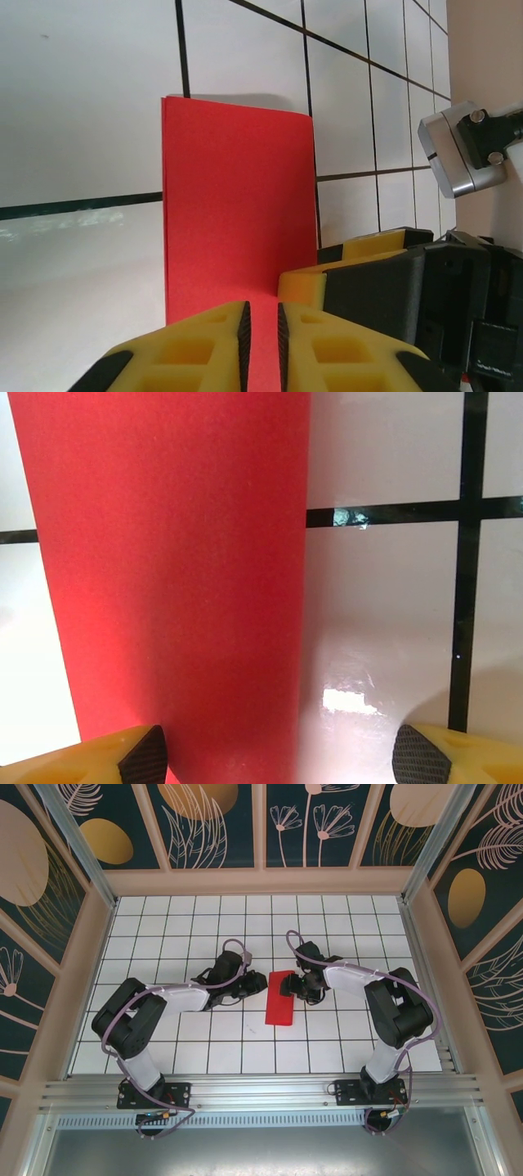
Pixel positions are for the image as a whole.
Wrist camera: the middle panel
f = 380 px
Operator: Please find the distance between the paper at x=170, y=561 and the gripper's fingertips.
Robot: I'd put it at 52 millimeters.
